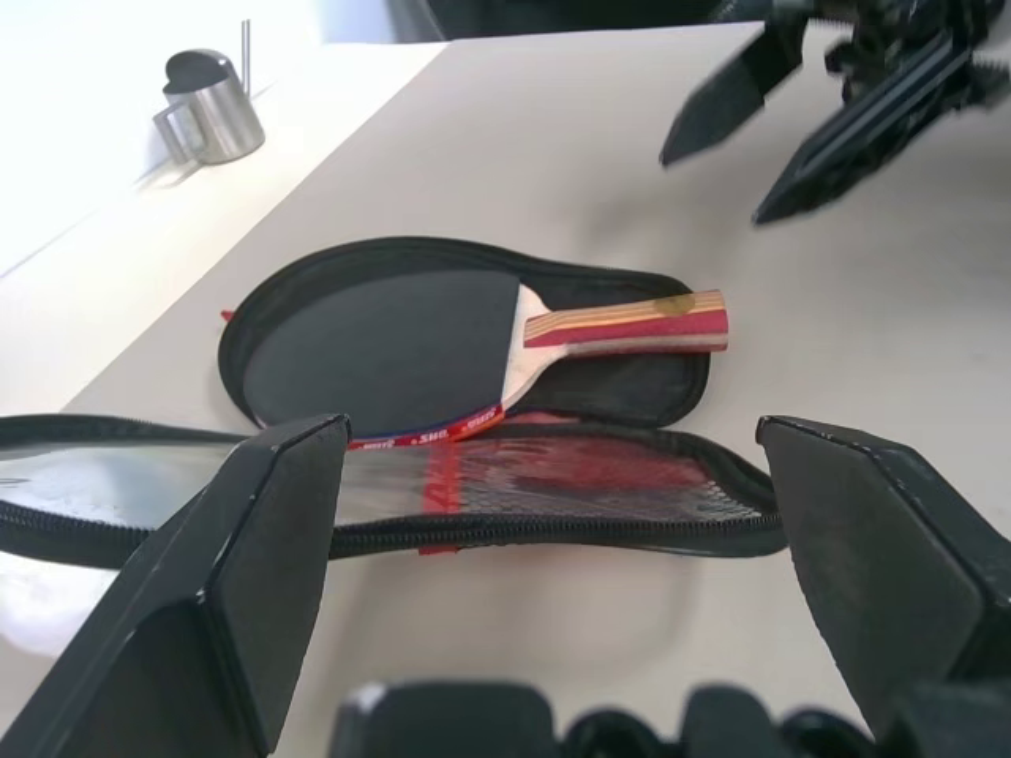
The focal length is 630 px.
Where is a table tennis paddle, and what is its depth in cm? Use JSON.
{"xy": [427, 356], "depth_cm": 32.6}
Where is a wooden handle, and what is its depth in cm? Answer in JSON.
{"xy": [686, 322], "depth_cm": 28.5}
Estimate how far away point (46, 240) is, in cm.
55.4
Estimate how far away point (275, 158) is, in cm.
60.8
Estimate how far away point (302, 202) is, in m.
0.509
